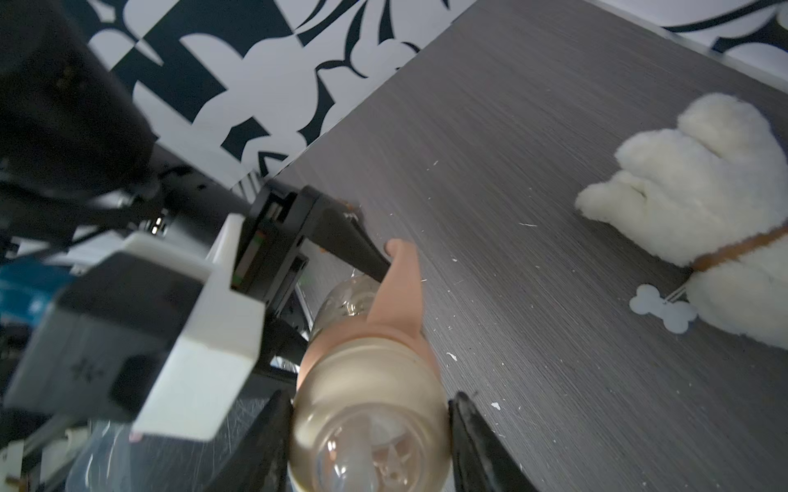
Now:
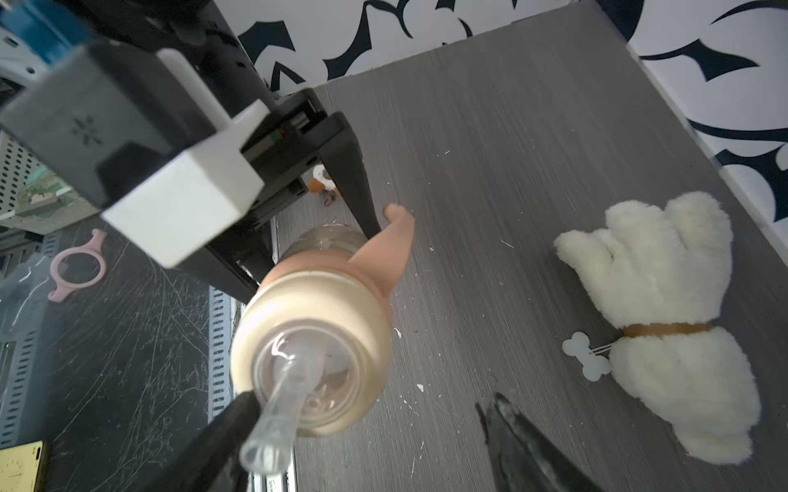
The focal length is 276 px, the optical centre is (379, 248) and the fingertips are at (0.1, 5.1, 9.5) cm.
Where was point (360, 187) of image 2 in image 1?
[352, 244]
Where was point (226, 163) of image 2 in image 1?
[223, 316]
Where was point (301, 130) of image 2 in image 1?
[278, 219]
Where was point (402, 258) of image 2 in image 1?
[417, 291]
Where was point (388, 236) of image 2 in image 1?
[395, 275]
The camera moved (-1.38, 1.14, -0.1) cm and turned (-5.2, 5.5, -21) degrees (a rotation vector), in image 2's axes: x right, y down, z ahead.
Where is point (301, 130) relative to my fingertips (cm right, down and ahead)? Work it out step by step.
Same point in image 1: (278, 219)
Lens distortion: small, but non-square pixels can throw off triangulation
Depth by eye ~ 14.9 cm
Right of the camera ~ -4.2 cm
Down from the camera ~ -6.0 cm
From the fingertips = (right, down, depth) - fingertips = (-4.2, -6.0, 14.9) - (0.1, 5.1, 9.5) = (-4.3, -11.1, 5.4) cm
If I closed now, would that point be between the fingertips? no
